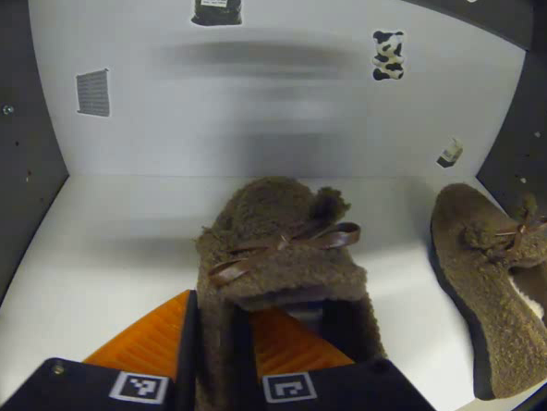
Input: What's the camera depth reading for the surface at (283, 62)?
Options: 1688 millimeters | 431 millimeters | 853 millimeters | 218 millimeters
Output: 218 millimeters
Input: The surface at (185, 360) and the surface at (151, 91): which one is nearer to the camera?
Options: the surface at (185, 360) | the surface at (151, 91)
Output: the surface at (185, 360)
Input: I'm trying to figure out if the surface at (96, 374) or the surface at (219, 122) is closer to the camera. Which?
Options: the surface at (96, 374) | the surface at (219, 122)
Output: the surface at (96, 374)
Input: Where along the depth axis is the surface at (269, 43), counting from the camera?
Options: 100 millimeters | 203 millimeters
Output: 203 millimeters
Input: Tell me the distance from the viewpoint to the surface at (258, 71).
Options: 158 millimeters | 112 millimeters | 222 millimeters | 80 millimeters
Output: 222 millimeters
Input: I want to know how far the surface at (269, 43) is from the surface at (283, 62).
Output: 22 millimeters
